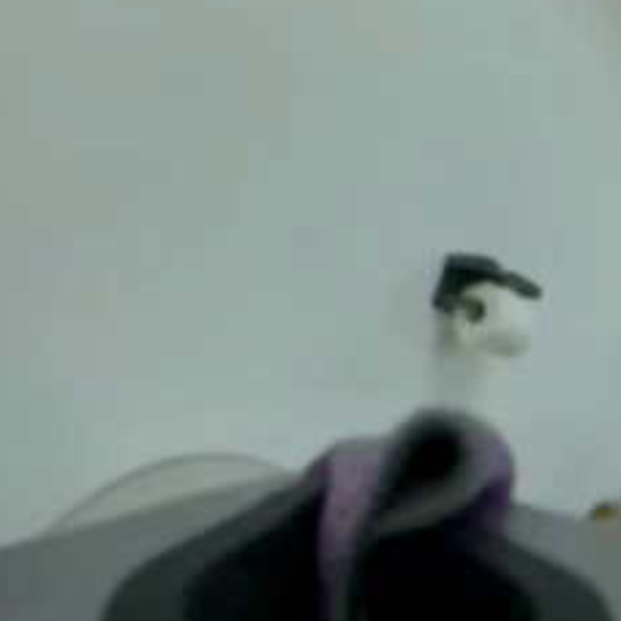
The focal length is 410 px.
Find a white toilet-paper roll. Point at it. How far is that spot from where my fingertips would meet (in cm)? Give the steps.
Where the fingertips would meet: pixel (365, 459), depth ~ 11.0 cm
White toilet-paper roll: pixel (494, 320), depth ~ 59.3 cm
Forward = object depth - fingertip depth = 59.3 - 11.0 = 48.3 cm
Right of the fingertips ~ 23.0 cm
Down from the fingertips ~ 2.0 cm
Straight-line distance = sqrt(forward**2 + right**2 + down**2) = sqrt(48.3**2 + 23.0**2 + 2.0**2) = 53.5 cm
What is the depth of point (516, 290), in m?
0.634
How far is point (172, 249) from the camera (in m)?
0.495
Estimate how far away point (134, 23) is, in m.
0.449
